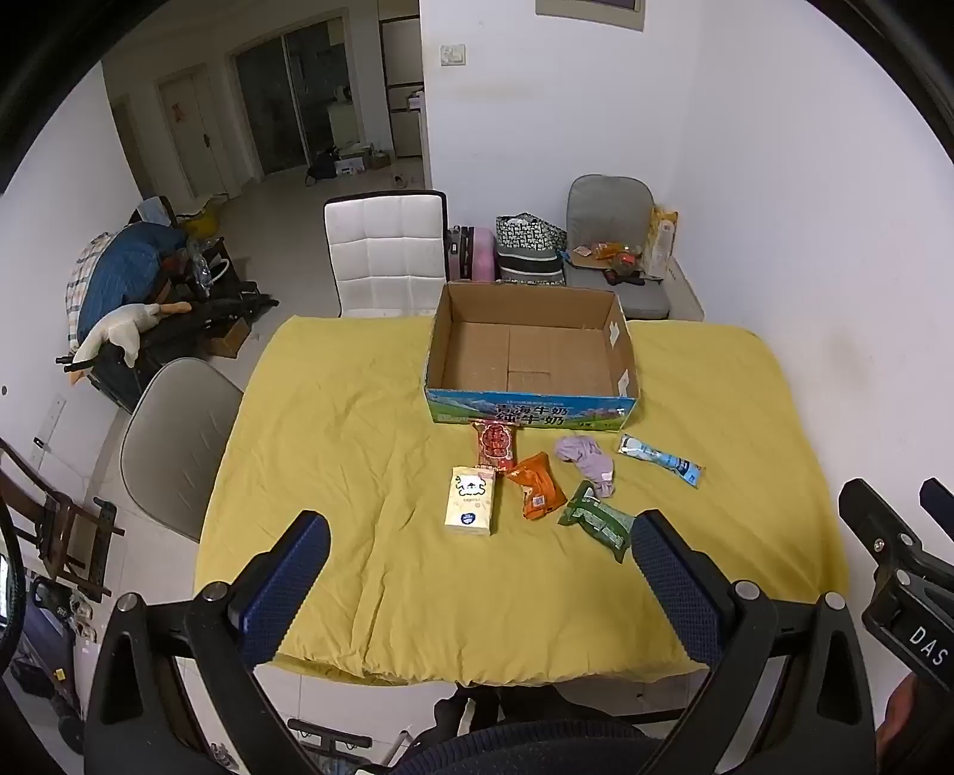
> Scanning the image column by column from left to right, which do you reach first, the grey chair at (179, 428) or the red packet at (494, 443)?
the grey chair
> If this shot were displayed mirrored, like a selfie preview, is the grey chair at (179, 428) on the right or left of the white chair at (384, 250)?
right
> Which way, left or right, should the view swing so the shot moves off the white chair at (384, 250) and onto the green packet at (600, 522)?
right
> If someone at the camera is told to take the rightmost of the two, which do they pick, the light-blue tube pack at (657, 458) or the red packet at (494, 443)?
the light-blue tube pack
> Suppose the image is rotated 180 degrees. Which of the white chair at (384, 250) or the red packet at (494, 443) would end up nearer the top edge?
the red packet
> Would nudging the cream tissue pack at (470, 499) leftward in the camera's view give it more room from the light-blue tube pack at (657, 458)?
yes
